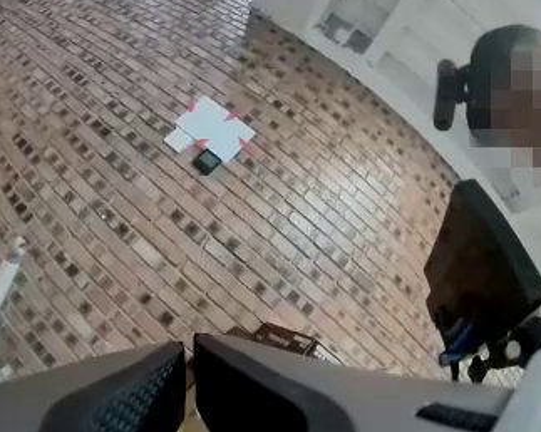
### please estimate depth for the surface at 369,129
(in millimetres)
I'd say 1295 mm.

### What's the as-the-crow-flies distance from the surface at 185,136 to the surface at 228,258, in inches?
Best guess: 20.6 in.

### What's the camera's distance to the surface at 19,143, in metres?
That's 0.702 m.

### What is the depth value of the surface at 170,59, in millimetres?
Approximately 1055 mm.

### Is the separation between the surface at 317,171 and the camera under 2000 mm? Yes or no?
Yes.

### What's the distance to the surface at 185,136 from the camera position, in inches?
It's 37.8 in away.

